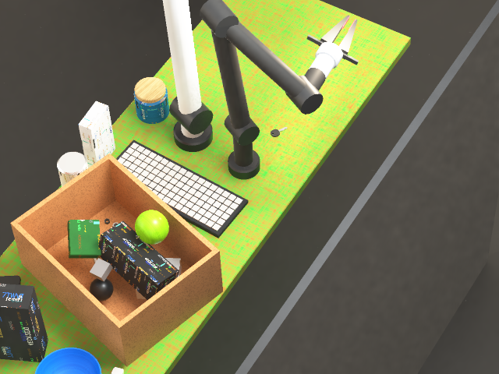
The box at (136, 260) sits 3.45 metres from the camera.
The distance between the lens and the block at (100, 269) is 3.49 metres.
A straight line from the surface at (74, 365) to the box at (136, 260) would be 0.28 metres long.
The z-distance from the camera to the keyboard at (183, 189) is 3.72 metres.
